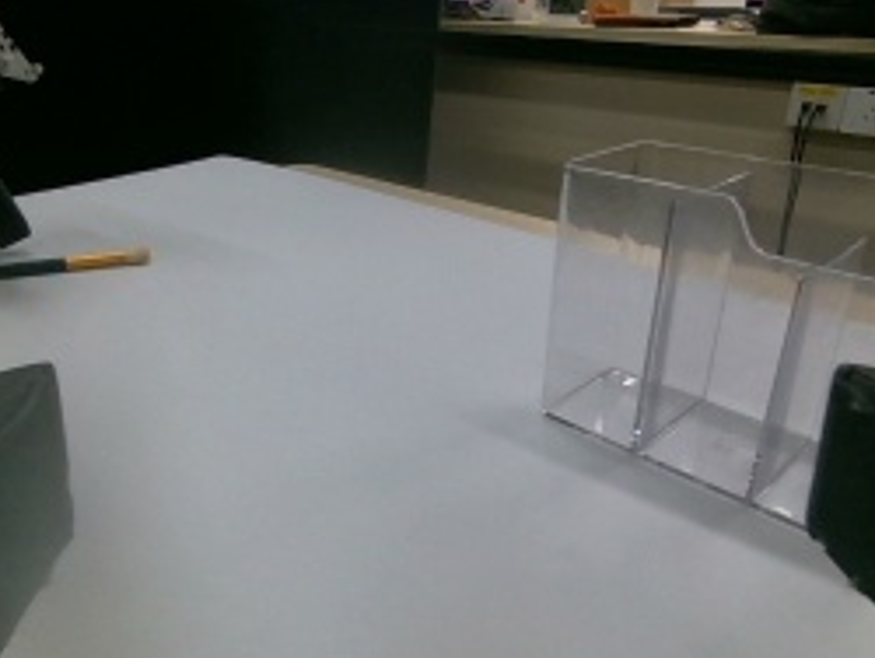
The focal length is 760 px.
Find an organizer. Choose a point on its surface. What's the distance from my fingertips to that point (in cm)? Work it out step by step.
Where the fingertips would meet: at (426, 382), depth: about 11.2 cm
Organizer: at (757, 271), depth: about 22.2 cm
Forward = object depth - fingertip depth = 22.2 - 11.2 = 11.0 cm
Right of the fingertips: about 10.6 cm
Down from the fingertips: about -2.6 cm
Total distance = sqrt(forward^2 + right^2 + down^2) = sqrt(11.0^2 + 10.6^2 + (-2.6)^2) = 15.5 cm
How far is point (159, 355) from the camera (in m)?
0.353
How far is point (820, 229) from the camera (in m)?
0.260
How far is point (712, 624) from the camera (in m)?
0.202
